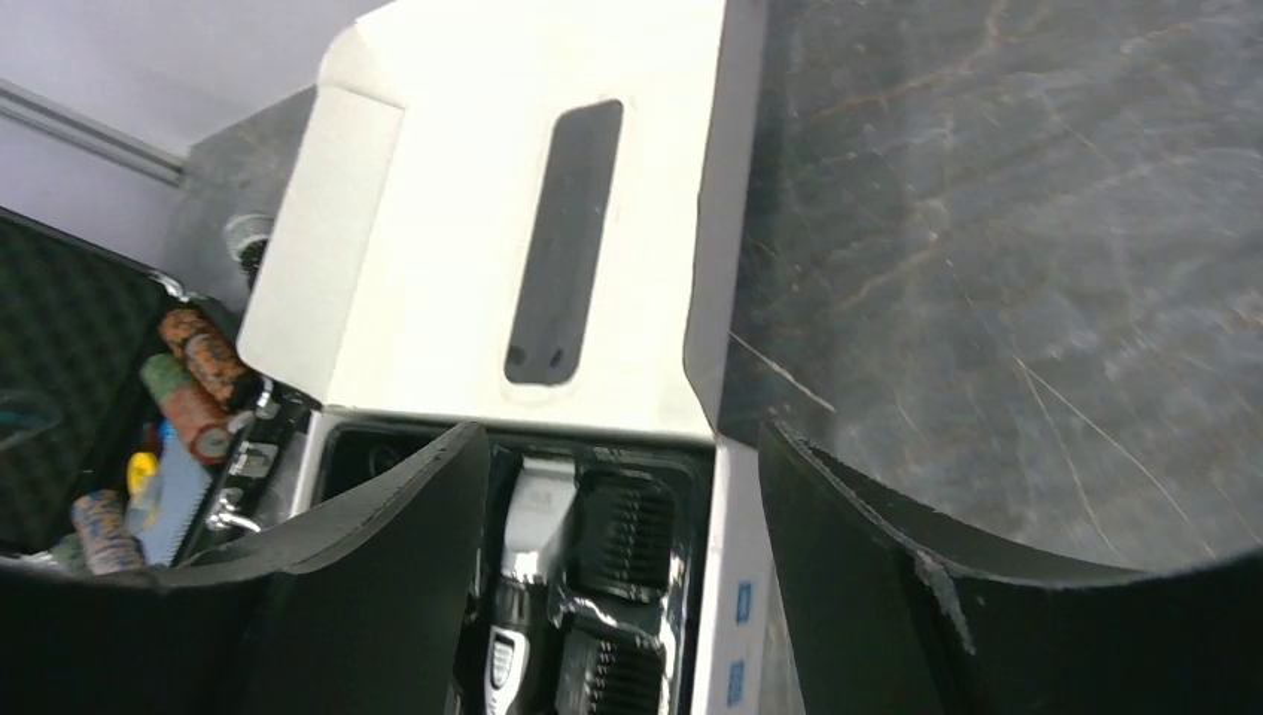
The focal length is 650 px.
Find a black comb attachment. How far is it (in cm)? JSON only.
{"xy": [624, 502], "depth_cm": 27.2}
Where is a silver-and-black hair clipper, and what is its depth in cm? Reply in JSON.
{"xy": [523, 648], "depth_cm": 28.2}
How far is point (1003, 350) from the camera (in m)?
0.254
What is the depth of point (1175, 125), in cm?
24.1
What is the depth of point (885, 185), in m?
0.295
